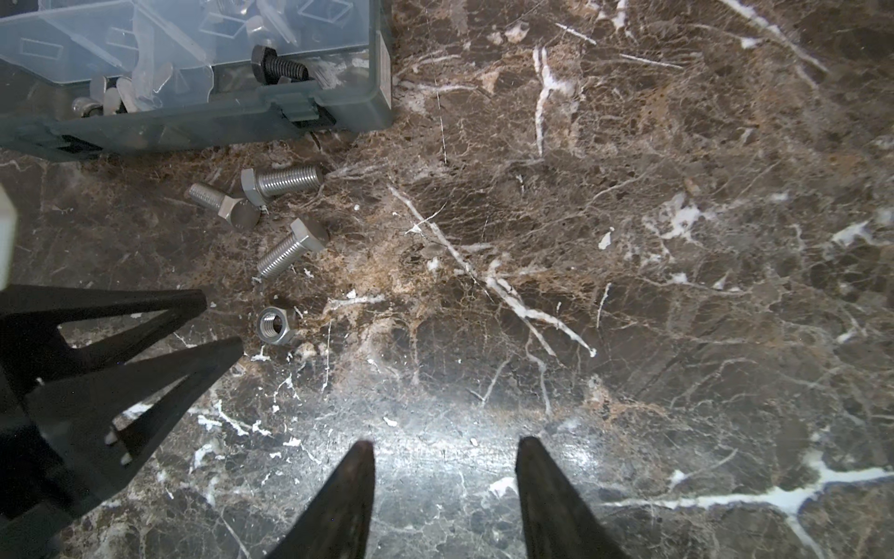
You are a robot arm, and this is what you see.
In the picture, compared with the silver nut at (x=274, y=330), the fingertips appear lower.
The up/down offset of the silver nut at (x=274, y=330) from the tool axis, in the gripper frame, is 0.046m down.
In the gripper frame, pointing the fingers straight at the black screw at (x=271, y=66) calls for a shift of 0.125m left and 0.113m up.
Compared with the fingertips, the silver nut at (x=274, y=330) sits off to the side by 0.125m left.
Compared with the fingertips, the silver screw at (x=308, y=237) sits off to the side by 0.091m left.
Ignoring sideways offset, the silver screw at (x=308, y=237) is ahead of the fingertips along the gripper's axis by 0.131m.
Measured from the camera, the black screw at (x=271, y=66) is 0.222m away.
